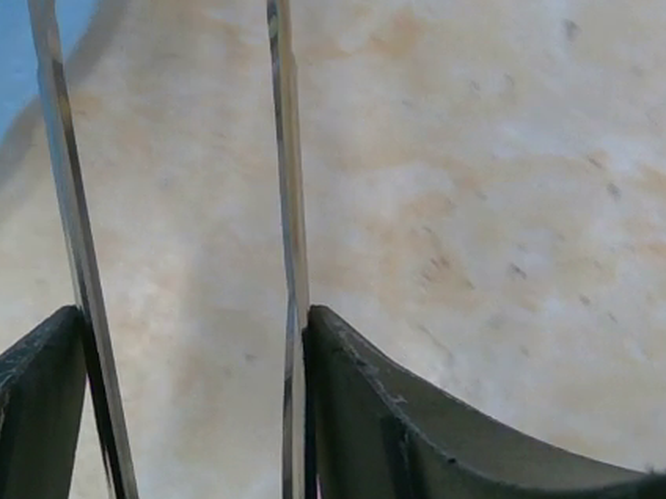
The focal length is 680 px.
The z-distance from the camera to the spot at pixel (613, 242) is 24.2 centimetres.
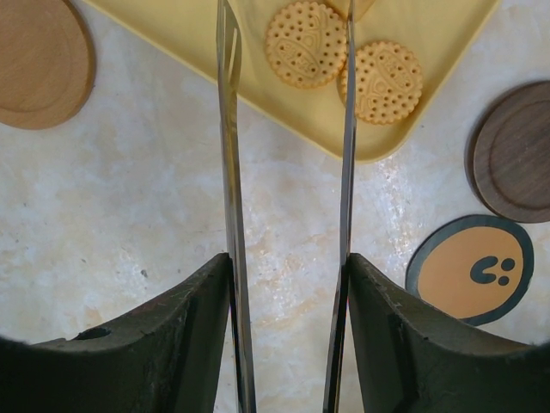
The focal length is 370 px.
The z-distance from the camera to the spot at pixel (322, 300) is 26.6 centimetres.
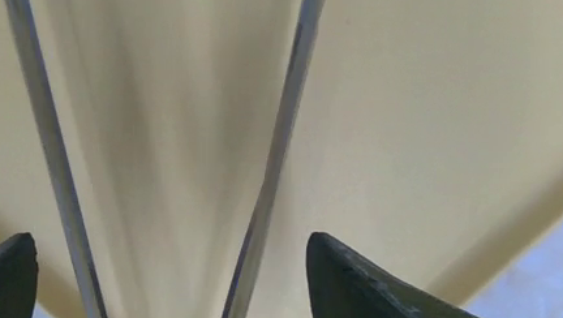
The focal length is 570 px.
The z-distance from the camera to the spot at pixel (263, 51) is 20.0 centimetres.
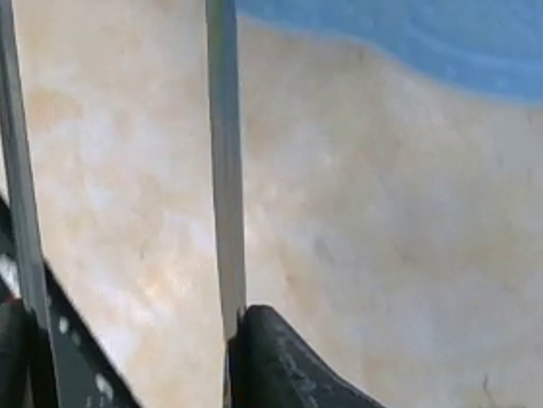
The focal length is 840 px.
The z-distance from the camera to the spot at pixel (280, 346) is 12.1 centimetres.
